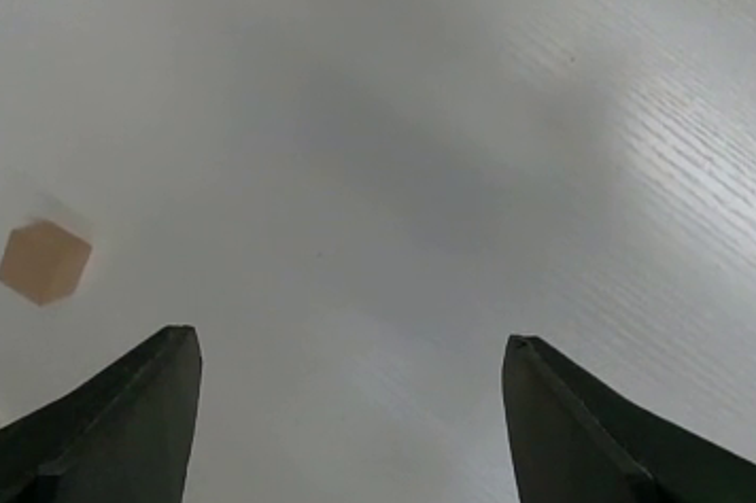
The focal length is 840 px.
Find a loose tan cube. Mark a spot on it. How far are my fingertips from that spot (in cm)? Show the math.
Where the fingertips would meet: at (344, 352), depth ≈ 14.9 cm
Loose tan cube: at (43, 264), depth ≈ 41.6 cm
Forward = object depth - fingertip depth = 41.6 - 14.9 = 26.7 cm
Right of the fingertips ≈ -15.5 cm
Down from the fingertips ≈ -0.5 cm
Total distance = sqrt(forward^2 + right^2 + down^2) = sqrt(26.7^2 + (-15.5)^2 + (-0.5)^2) = 30.9 cm
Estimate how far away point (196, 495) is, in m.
0.45
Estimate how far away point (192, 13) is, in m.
0.40
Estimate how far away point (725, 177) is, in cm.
35.5
